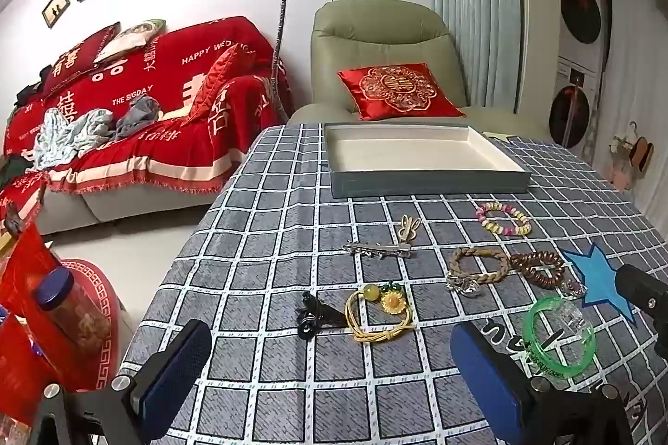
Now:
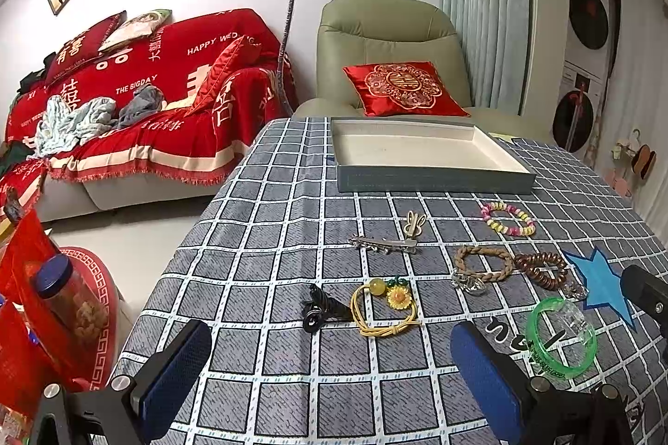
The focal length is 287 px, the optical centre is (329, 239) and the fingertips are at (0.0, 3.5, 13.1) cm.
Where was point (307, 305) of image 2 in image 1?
[302, 312]
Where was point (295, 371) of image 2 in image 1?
[291, 378]
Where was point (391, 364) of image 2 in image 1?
[386, 369]
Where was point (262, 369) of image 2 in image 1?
[259, 376]
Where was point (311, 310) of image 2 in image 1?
[306, 317]
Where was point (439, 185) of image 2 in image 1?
[433, 187]
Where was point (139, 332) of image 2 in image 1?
[139, 342]
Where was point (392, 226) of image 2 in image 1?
[386, 231]
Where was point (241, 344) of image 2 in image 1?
[238, 352]
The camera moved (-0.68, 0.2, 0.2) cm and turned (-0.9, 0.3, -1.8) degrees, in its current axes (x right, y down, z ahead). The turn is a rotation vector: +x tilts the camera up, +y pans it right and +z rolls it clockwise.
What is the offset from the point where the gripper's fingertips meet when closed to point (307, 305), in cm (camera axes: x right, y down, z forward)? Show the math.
Same point in image 1: (302, 312)
Lens distortion: small
With the camera's turn undone = (302, 312) rotated by (0.9, -0.3, 1.8) degrees = (298, 306)
Disparity in x = 298 − 307 = -9 px, too small to triangulate
Depth ≈ 19.9 cm
Right of the camera = (x − centre x) × depth / focal length = (307 − 329) × 19.9 / 287 = -1.5 cm
Down from the camera = (y − centre y) × depth / focal length = (305 − 239) × 19.9 / 287 = 4.6 cm
From the fingertips = (right, down, depth) − fingertips = (-1.5, 4.6, 19.9) − (0.0, 3.5, 13.1) = (-1.5, 1.1, 6.8) cm
Between the fingers? no
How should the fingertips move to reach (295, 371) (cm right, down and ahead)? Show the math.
Same point in image 1: (291, 378)
Lens distortion: too large to triangulate
Depth ≈ 17.1 cm
Right of the camera ≈ -2.2 cm
Down from the camera ≈ 8.6 cm
From the fingertips = (right, down, depth) − fingertips = (-2.2, 8.6, 17.1) − (0.0, 3.5, 13.1) = (-2.2, 5.1, 4.0) cm
Between the fingers? no
